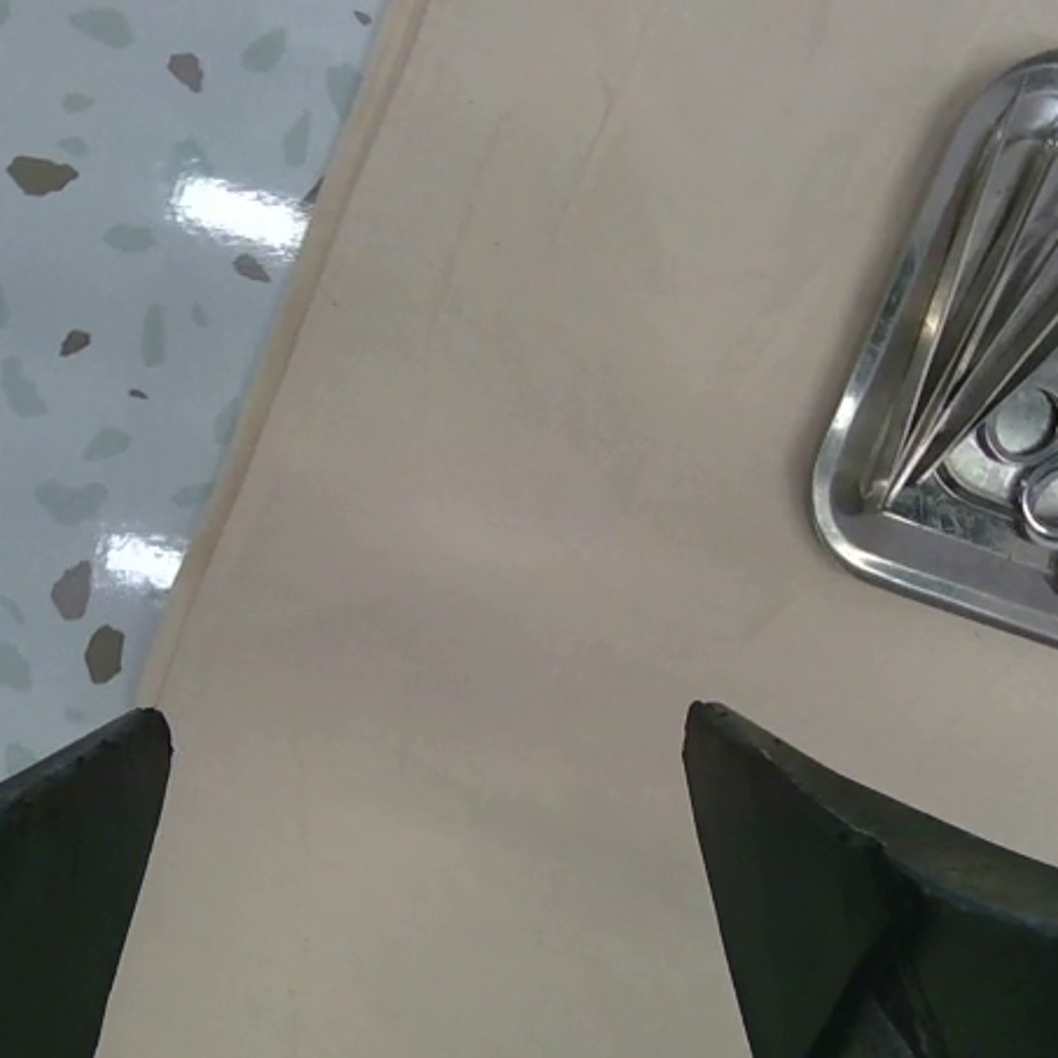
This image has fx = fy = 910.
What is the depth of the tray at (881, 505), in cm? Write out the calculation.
True size ≈ 17.5 cm
Edge pixels: (1010, 68), (1010, 629)
Size in the image = 629 − 68 = 561 px
Depth = focal length × true size ÷ size in the image = 910 × 17.5 ÷ 561 = 28.4 cm
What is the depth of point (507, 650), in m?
0.30
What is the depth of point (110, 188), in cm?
26.2
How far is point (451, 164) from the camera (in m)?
0.27
